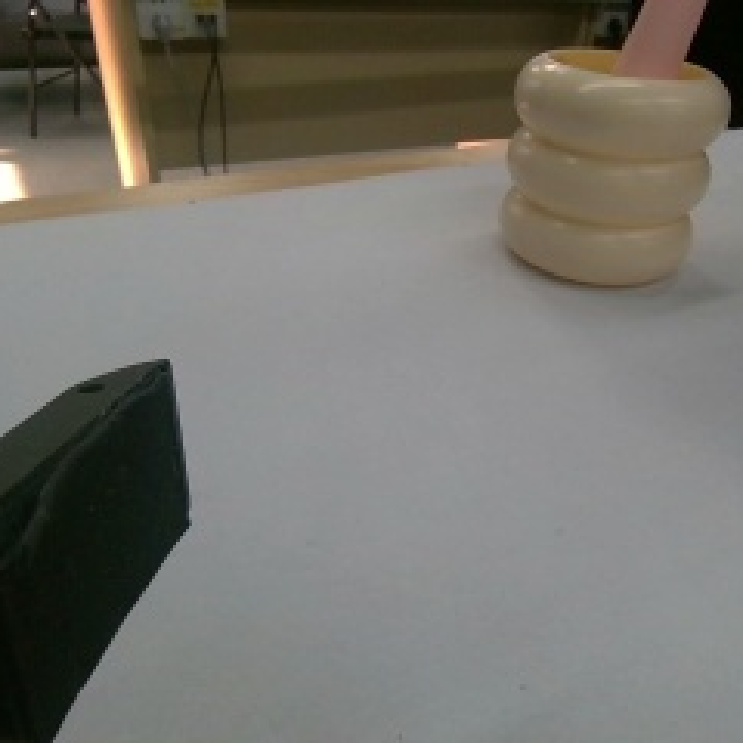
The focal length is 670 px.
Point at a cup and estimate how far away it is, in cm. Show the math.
Pixel: (608, 168)
Opposite edges: (588, 283), (626, 79)
Apparent size = √((626 - 588)² + (283 - 79)²) = 208 px
Real size ≈ 9.4 cm
Depth = focal length × real size / apparent size = 670 × 9.4 / 208 = 30.3 cm
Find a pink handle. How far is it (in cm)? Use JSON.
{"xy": [654, 54], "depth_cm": 31.5}
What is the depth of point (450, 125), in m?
1.698
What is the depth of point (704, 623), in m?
0.177
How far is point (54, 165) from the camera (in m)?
2.492
